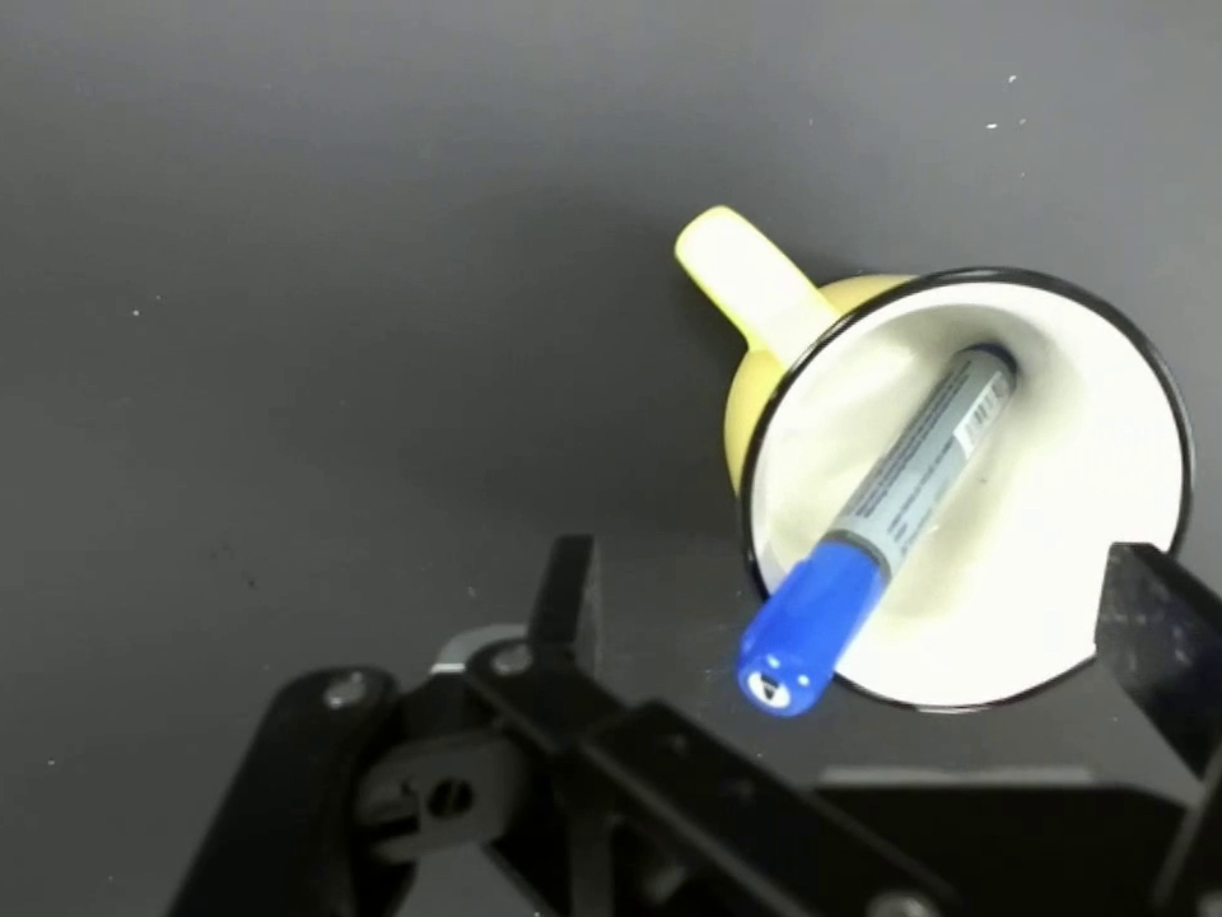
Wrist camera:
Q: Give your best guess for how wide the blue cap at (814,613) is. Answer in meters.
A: 0.018m
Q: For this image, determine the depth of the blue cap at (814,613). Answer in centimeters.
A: Estimated at 18.7cm.
